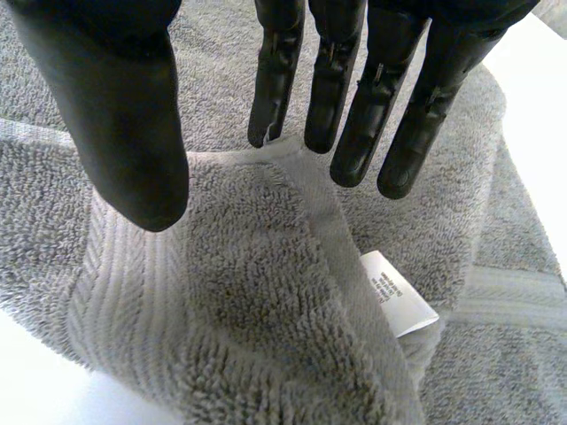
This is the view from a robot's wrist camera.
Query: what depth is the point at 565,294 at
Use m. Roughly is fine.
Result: In camera coordinates, the point at 565,294 has a depth of 0.20 m.
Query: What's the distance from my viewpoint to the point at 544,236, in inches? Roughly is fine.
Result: The range from the camera to the point at 544,236 is 9 in.
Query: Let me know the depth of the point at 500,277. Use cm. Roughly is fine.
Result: Measured from the camera, the point at 500,277 is 20 cm away.
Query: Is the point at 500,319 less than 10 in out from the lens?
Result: yes
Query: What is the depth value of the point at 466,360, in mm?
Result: In camera coordinates, the point at 466,360 has a depth of 162 mm.
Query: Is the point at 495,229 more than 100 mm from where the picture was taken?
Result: yes
